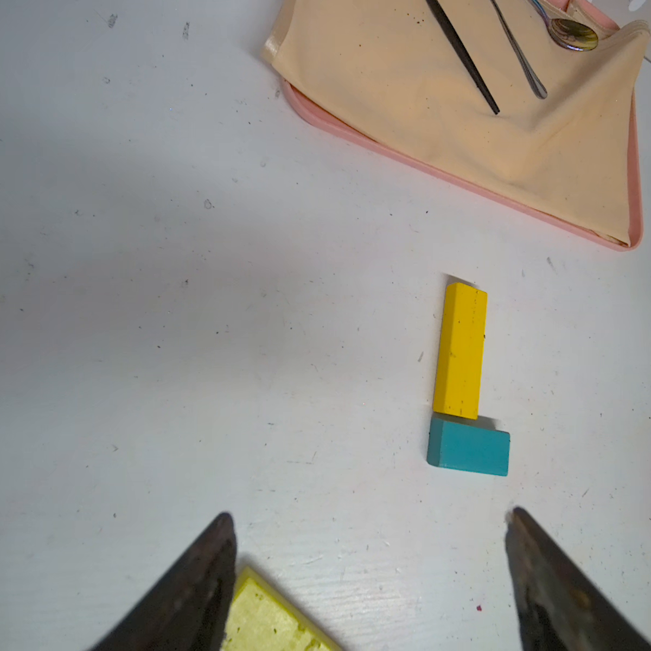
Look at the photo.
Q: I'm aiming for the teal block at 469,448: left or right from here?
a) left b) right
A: b) right
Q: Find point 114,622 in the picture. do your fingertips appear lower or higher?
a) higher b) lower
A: a) higher
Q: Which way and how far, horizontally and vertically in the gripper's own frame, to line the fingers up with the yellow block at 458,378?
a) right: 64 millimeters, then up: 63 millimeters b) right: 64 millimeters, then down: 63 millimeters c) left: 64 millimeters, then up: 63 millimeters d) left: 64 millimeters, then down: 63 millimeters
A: b) right: 64 millimeters, then down: 63 millimeters
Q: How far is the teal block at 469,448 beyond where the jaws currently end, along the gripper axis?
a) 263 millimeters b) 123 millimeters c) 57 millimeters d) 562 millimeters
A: b) 123 millimeters
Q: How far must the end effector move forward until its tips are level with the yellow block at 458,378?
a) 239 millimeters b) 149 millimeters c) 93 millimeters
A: b) 149 millimeters
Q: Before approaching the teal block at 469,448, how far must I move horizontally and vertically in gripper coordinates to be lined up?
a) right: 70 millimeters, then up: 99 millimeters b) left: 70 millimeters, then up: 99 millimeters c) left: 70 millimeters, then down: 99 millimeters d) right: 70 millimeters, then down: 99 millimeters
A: d) right: 70 millimeters, then down: 99 millimeters
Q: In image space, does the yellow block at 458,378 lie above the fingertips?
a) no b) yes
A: b) yes
